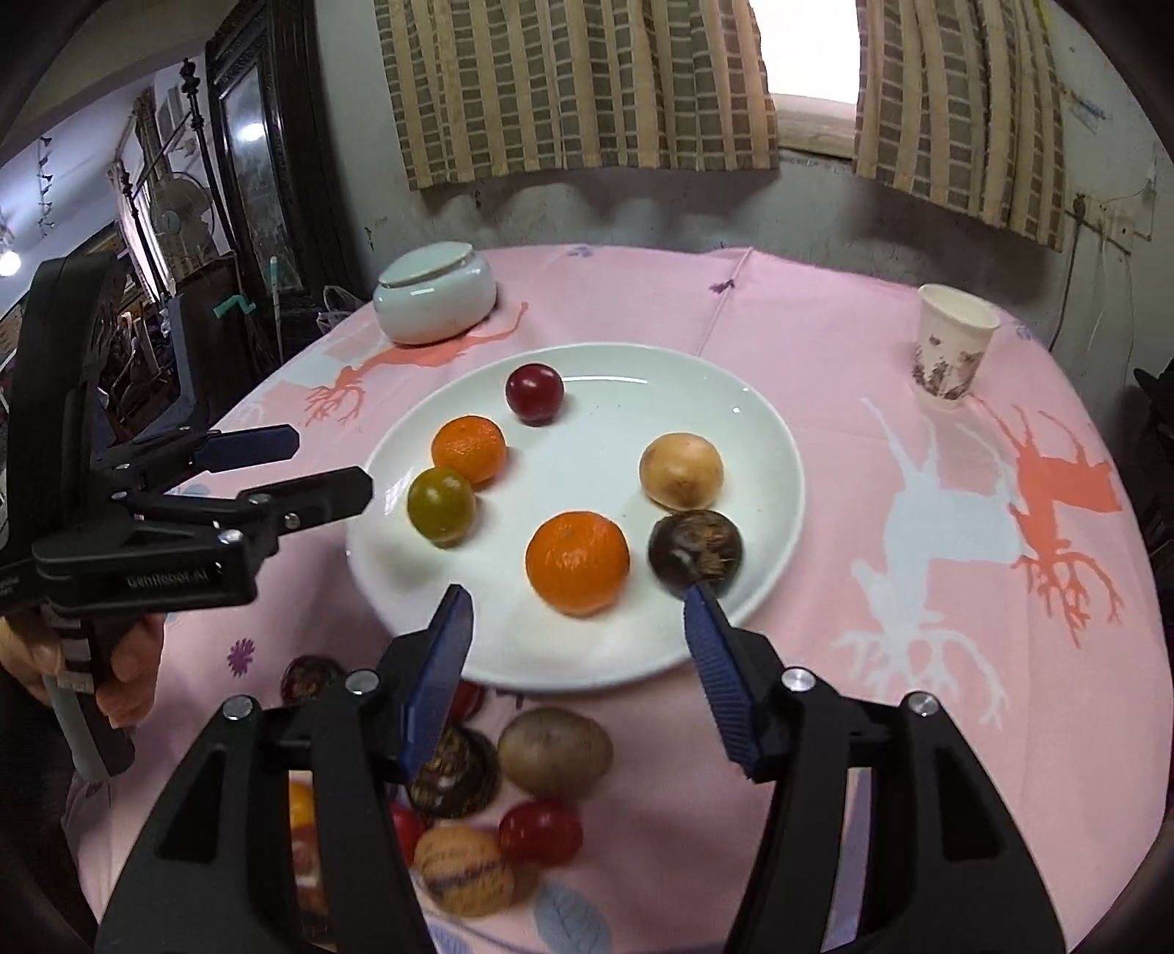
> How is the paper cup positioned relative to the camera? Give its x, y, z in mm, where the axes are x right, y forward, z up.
[268, 227, 105]
